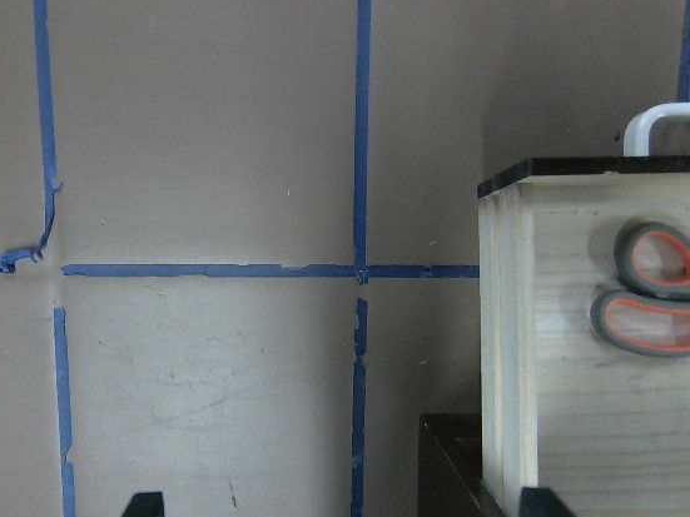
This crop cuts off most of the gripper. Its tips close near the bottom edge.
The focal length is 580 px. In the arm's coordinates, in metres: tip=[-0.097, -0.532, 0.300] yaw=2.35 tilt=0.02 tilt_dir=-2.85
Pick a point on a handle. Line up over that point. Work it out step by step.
Handle: pixel (638, 132)
Where the gripper would land: (307, 332)
Gap right in the picture ≈ 0.177 m
Gap up in the picture ≈ 0.127 m
Picture right, in the arm's axes = (cos(yaw), sin(yaw)) = (cos(2.35), sin(2.35)) = (-0.703, 0.711)
Picture up, in the arm's axes = (-sin(yaw), cos(yaw)) = (-0.711, -0.703)
Move = gap right × picture right + gap up × picture up = 0.177 × (-0.703, 0.711) + 0.127 × (-0.711, -0.703) = (-0.215, 0.037) m
New position = tip + move = (-0.097, -0.532) + (-0.215, 0.037) = (-0.312, -0.495) m
Distance to move = √((-0.215)² + 0.037²) = 0.218 m
Lined up before moving (within 0.02 m)? 0.218 ≥ 0.02, so no
